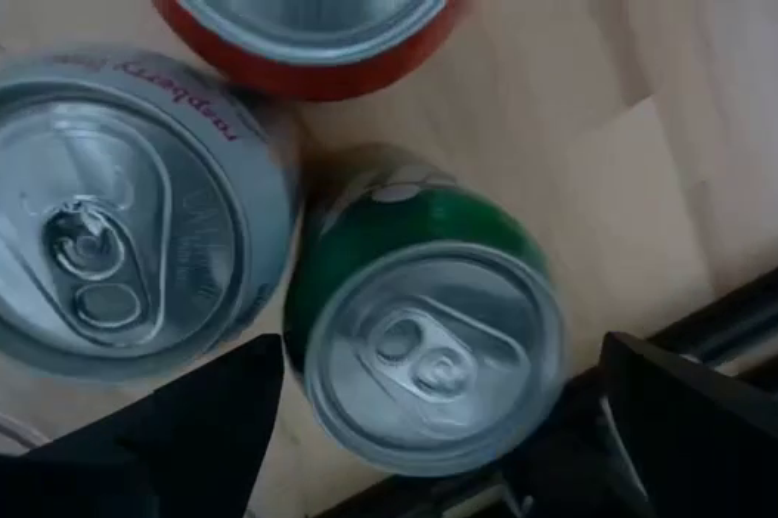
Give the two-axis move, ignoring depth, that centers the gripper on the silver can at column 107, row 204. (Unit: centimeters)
left 5.8 cm, then up 3.7 cm
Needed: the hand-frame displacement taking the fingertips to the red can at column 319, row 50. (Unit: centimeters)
left 2.1 cm, then up 6.1 cm, then back 1.4 cm
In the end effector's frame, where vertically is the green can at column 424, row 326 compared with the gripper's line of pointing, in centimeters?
up 0.5 cm
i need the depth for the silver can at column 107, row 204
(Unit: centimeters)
around 8.1 cm
